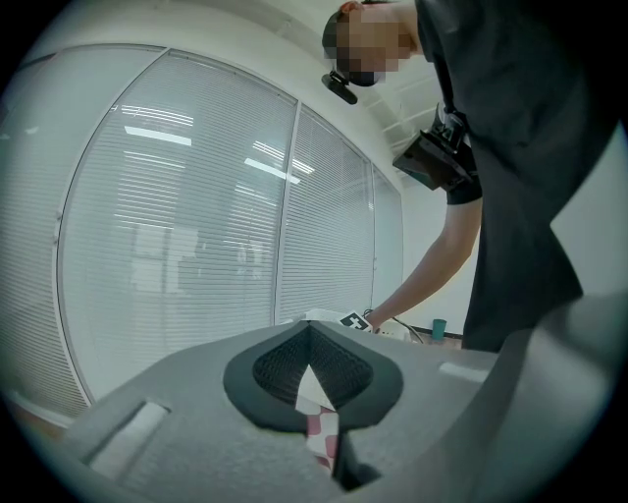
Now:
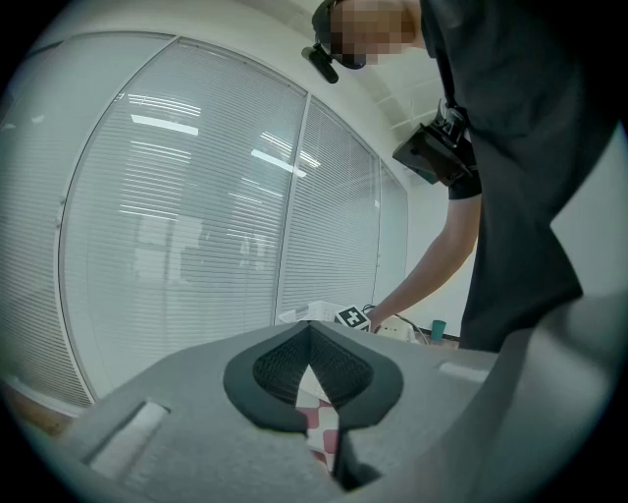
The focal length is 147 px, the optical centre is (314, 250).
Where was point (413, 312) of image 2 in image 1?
[412, 315]
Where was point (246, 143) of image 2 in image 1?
[240, 152]
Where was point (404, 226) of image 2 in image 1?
[399, 228]
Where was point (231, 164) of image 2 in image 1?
[225, 173]
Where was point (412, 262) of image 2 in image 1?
[408, 263]
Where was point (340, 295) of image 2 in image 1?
[337, 300]
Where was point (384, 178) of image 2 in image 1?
[376, 181]
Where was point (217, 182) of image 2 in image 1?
[211, 191]
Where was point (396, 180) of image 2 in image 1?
[389, 182]
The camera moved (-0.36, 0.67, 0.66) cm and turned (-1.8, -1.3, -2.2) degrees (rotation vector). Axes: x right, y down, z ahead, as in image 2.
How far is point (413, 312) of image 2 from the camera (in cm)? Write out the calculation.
Same point in image 1: (412, 315)
Lens distortion: too large to triangulate
Depth ~ 230.6 cm
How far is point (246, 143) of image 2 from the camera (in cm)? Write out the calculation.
Same point in image 1: (240, 152)
Lens distortion: too large to triangulate
Depth ~ 65.6 cm
